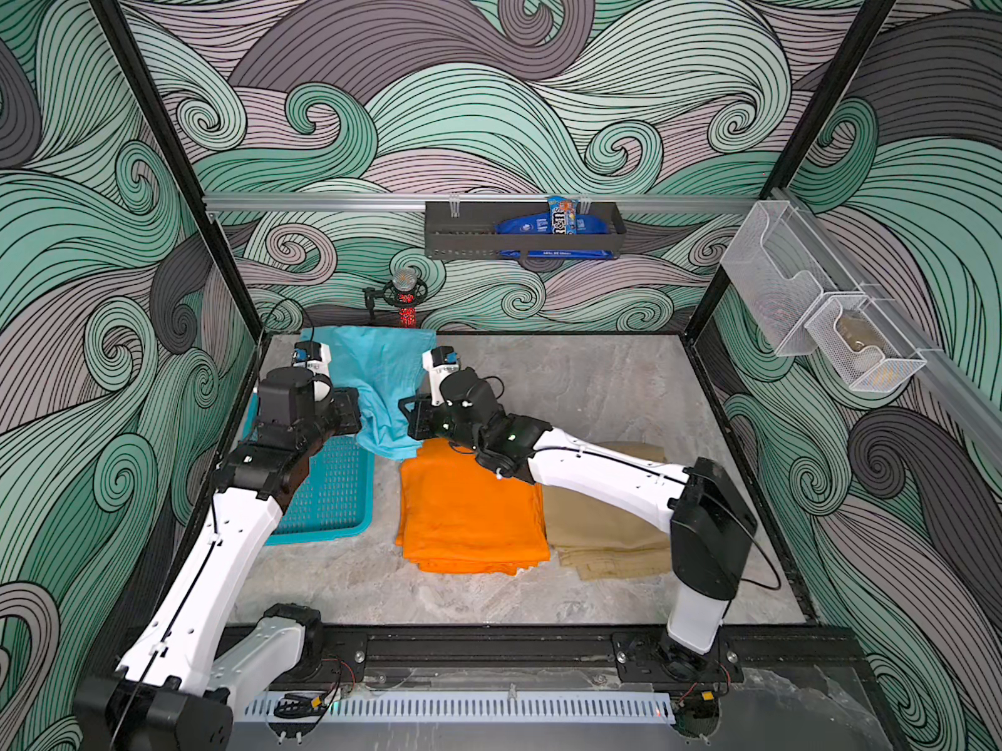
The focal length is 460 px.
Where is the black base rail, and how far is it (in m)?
(343, 655), 0.740 m
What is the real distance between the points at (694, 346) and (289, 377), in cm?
113.1
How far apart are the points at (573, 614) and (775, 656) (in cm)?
33.3
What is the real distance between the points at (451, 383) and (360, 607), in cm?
46.4
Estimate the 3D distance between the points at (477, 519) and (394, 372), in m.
0.32
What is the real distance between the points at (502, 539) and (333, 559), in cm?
31.9
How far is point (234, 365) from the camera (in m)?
1.16
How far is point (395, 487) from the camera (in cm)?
95.1
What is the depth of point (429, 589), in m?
0.82
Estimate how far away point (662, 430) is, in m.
1.04
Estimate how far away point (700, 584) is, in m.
0.49
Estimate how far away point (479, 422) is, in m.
0.61
